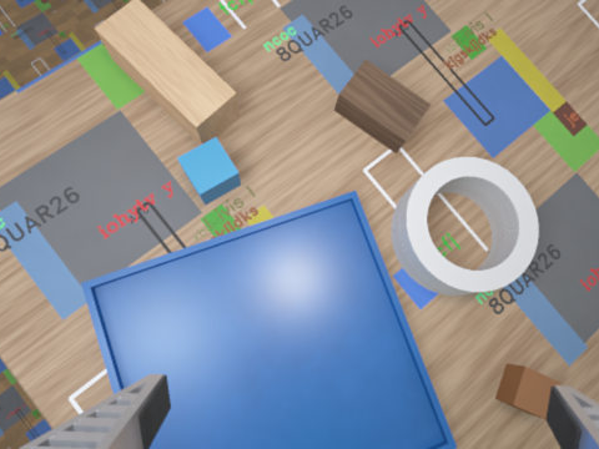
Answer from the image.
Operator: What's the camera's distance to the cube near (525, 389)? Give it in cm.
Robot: 36.1
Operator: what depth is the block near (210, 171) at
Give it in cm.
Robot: 37.7
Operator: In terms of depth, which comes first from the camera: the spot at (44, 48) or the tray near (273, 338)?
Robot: tray near (273, 338)
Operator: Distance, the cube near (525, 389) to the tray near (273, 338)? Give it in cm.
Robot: 20.1
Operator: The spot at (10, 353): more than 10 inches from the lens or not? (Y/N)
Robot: Y.
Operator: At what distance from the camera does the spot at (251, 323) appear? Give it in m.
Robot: 0.386
